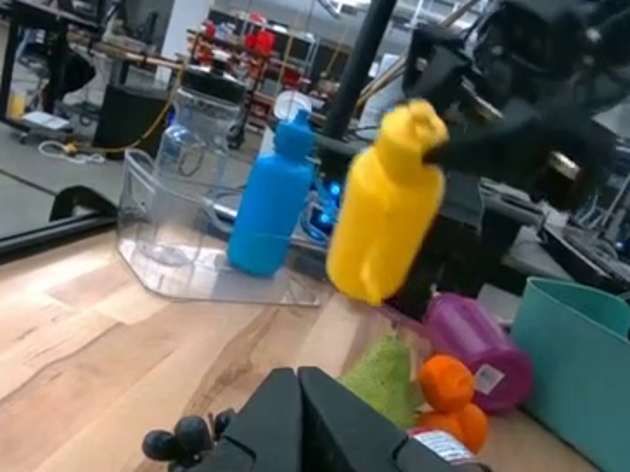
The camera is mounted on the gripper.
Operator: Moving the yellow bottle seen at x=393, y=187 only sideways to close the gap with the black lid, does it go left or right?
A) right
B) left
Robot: B)
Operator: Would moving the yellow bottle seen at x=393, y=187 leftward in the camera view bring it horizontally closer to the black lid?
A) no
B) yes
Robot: B)
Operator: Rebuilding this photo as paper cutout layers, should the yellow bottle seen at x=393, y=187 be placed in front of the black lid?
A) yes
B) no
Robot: A)
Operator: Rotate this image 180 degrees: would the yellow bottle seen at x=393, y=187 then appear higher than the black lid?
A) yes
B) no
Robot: A)
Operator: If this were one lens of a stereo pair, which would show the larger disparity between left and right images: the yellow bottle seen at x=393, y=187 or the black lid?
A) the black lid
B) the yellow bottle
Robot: B)
